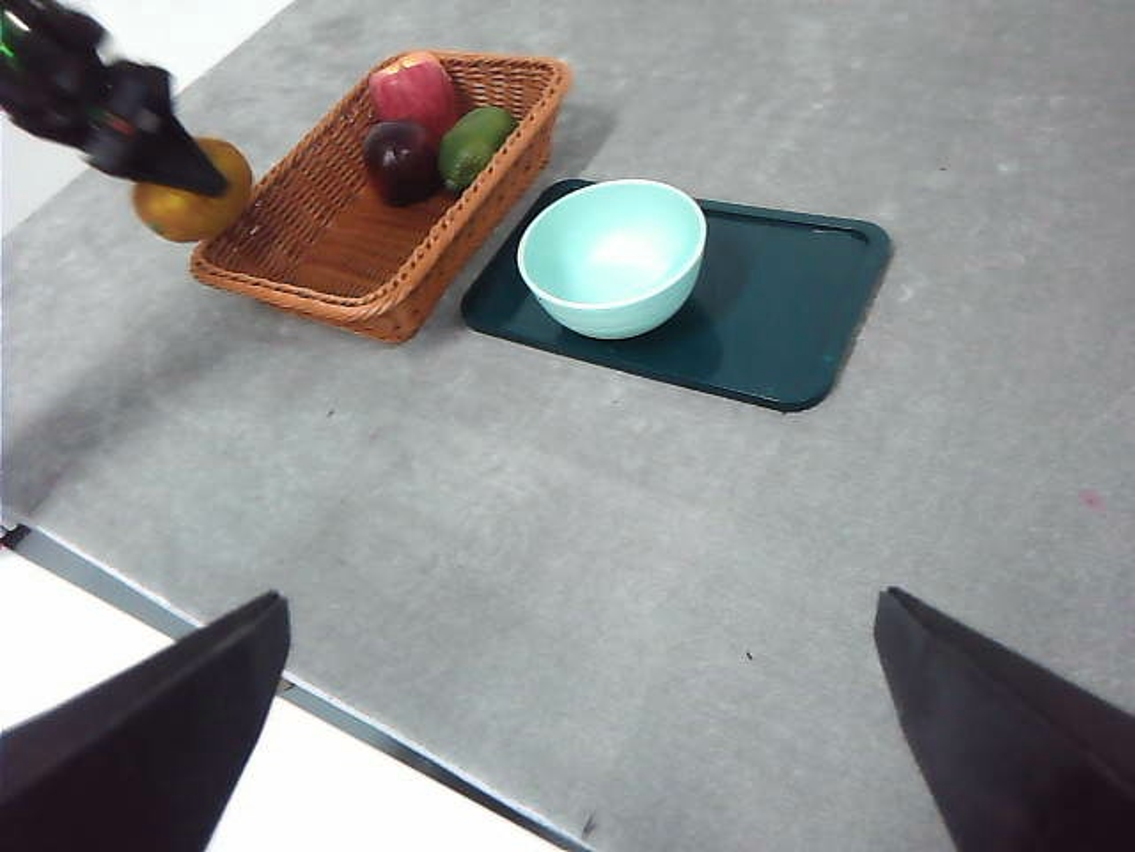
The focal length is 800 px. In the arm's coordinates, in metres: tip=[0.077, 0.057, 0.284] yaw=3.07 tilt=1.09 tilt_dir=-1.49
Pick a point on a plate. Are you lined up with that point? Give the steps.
Plate: pixel (782, 300)
Where the gripper would land if it went straight down: below the picture
Gap right in the picture ≈ 0.064 m
Gap up in the picture ≈ 0.341 m
Picture right, in the arm's axes = (cos(yaw), sin(yaw)) = (cos(3.07), sin(3.07)) = (-0.997, 0.072)
Picture up, in the arm's axes = (-sin(yaw), cos(yaw)) = (-0.072, -0.997)
Move = gap right · picture right + gap up · picture up = 0.064 · (-0.997, 0.072) + 0.341 · (-0.072, -0.997) = (-0.088, -0.335) m
Target = tip + move = (0.077, 0.057) + (-0.088, -0.335) = (-0.011, -0.278) m
Distance to move = √((-0.088)² + (-0.335)²) = 0.346 m
Lined up (within 0.02 m)? 0.346 ≥ 0.02, so no
